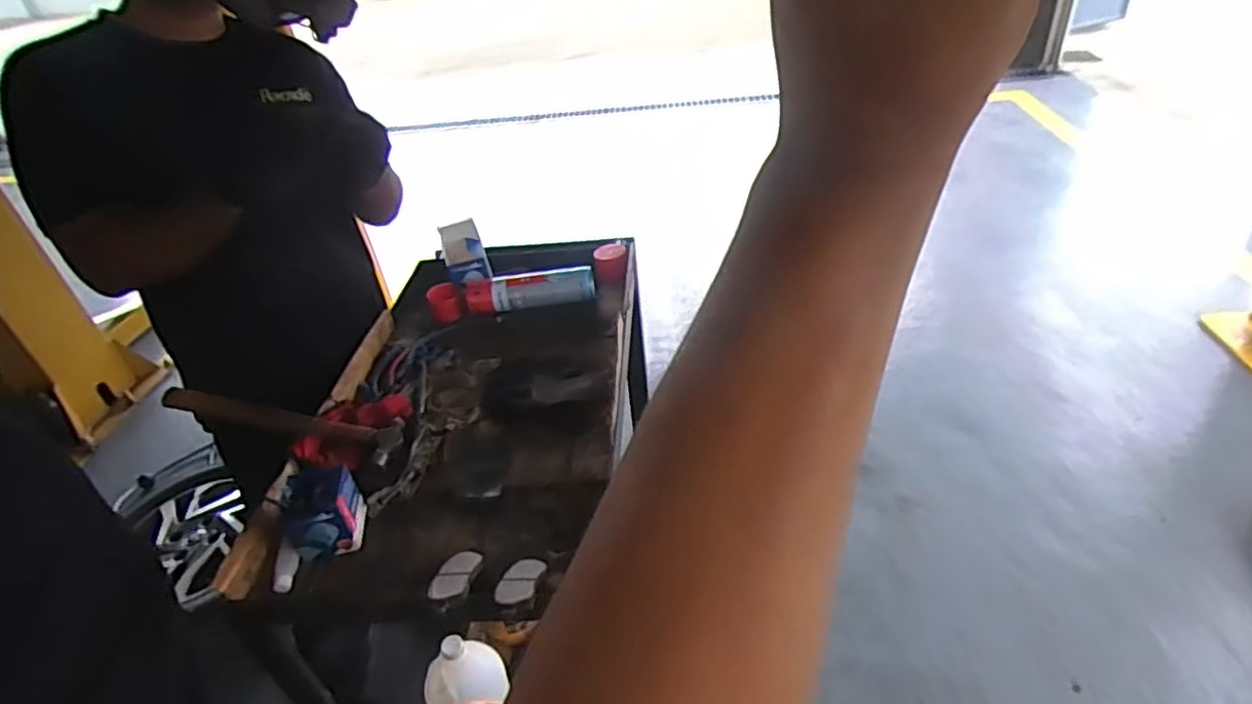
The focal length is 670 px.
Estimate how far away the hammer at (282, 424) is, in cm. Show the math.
Edge pixels: (162, 404), (397, 448)
Actual span across the line of sight ≈ 33.1 cm
Apparent span = √((397 - 162)² + (448 - 404)²) = 239 px
Distance = focal length · actual span / apparent span = 670 · 33.1 / 239 = 92.8 cm
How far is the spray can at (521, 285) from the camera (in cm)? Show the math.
Edge pixels: (465, 299), (595, 281)
Actual span across the line of sight ≈ 24.1 cm
Apparent span = √((595 - 465)² + (299 - 281)²) = 131 px
Distance = focal length · actual span / apparent span = 670 · 24.1 / 131 = 123.3 cm
